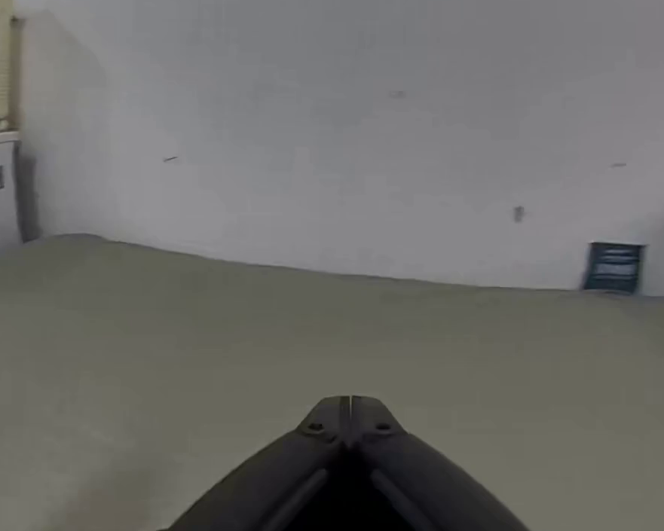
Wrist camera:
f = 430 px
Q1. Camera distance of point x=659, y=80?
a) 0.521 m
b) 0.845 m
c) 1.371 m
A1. b

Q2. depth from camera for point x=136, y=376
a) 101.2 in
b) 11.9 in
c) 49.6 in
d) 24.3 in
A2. d

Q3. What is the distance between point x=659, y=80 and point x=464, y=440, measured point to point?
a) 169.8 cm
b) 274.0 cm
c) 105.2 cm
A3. c

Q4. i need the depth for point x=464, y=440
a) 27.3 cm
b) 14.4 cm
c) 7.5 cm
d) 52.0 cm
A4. d

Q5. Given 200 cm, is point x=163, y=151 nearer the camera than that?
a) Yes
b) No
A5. a

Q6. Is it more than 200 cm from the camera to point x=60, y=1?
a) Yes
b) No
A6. b

